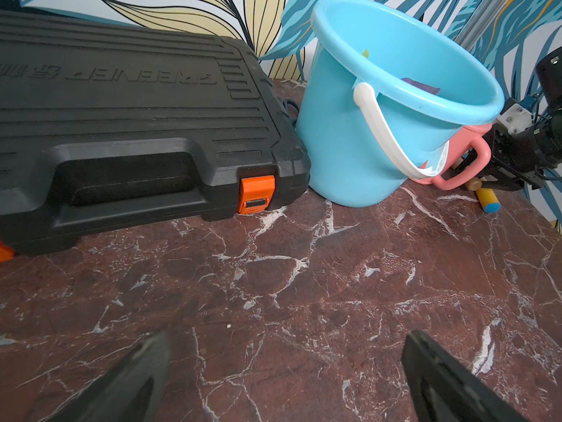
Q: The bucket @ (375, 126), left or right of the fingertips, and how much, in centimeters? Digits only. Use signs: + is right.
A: 7.8
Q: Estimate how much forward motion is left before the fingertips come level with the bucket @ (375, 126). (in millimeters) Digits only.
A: 154
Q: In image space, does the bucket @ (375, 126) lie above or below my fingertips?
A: above
